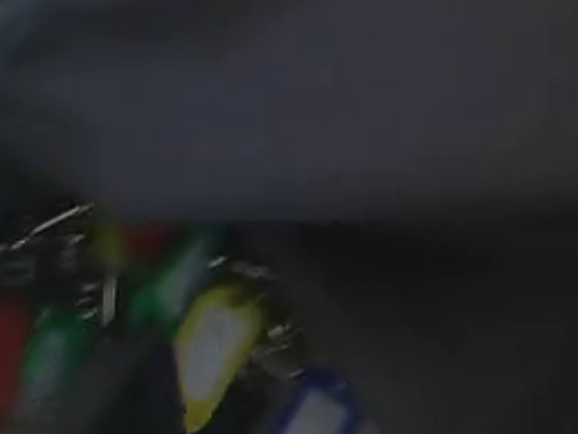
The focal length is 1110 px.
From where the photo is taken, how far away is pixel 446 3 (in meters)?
0.266

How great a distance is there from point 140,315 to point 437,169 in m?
0.114

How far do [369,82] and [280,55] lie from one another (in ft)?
0.078

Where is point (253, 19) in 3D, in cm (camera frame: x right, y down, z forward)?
(-0.9, -4.7, 26.0)

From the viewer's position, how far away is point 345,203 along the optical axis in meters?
0.290

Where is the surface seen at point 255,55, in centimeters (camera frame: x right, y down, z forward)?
(-0.8, -3.9, 26.4)

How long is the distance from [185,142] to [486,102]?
7.6cm

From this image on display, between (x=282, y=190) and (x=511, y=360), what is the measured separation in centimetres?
7.9

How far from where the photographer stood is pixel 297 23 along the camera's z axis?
263mm

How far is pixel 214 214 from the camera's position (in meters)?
0.290

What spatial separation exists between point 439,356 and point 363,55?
8.8 centimetres

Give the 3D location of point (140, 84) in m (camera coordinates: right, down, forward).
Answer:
(-0.035, -0.031, 0.264)

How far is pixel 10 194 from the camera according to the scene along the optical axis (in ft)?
1.181

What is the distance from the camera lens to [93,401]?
10.3cm

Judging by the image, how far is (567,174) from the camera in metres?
0.290

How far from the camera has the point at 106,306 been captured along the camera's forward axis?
1.170 ft

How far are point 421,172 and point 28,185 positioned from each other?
138 millimetres

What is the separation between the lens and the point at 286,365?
1.109ft
